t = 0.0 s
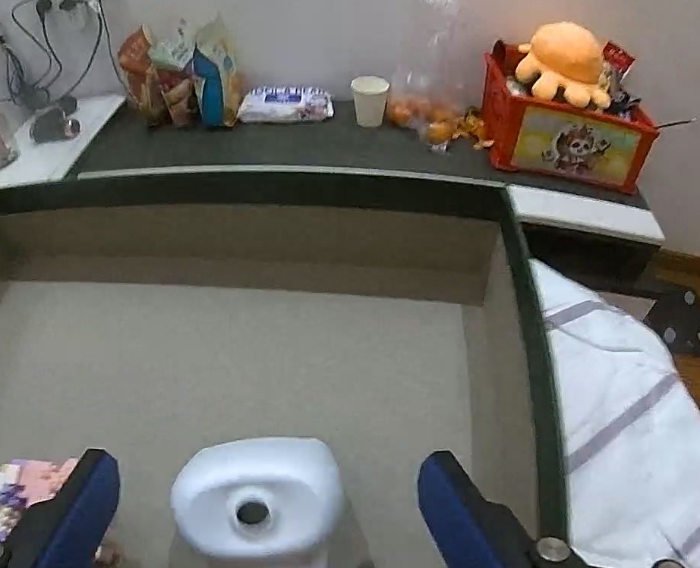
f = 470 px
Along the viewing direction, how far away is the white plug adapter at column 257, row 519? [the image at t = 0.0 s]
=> 4.2 in
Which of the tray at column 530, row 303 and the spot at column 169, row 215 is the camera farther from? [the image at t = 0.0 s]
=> the spot at column 169, row 215
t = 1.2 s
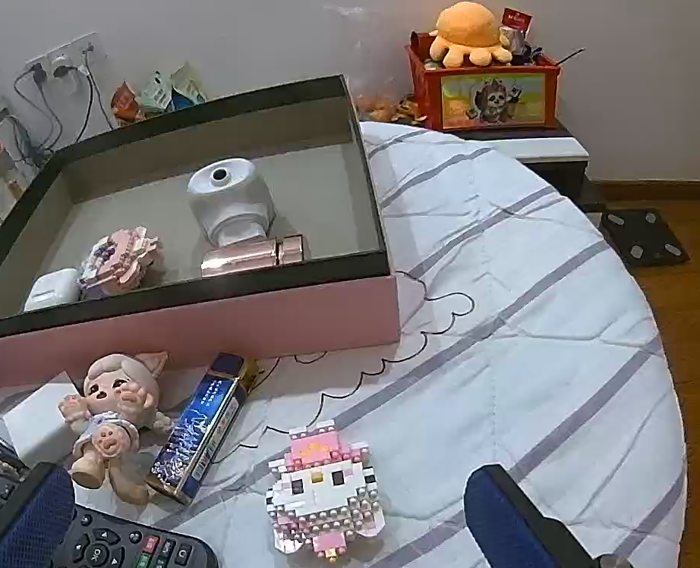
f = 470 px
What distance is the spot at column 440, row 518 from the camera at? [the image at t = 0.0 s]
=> 3.7 in
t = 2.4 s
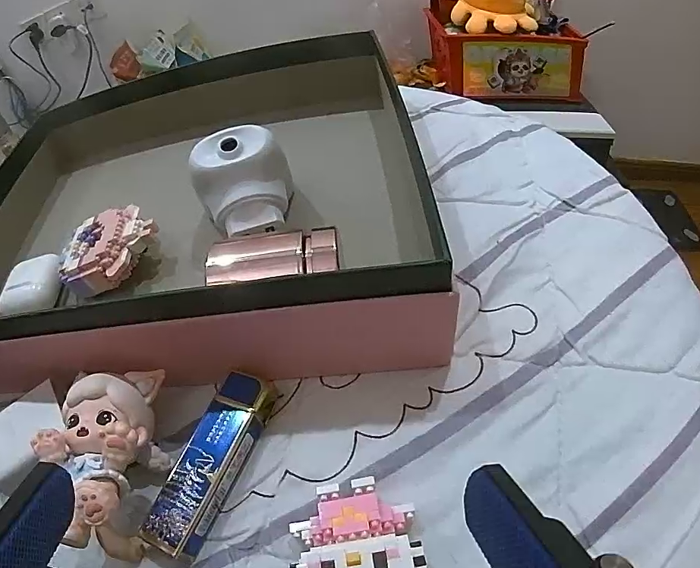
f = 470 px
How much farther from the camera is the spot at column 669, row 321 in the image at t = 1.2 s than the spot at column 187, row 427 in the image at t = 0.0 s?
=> 35.1 in
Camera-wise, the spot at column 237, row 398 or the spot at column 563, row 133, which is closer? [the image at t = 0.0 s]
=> the spot at column 237, row 398
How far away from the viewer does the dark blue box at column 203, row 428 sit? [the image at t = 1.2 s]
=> 7.8 in
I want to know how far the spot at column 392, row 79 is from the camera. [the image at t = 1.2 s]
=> 44.5 in
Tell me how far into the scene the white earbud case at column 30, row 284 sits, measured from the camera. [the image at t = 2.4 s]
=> 8.7 in
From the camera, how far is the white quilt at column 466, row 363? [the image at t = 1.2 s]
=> 8.7 in
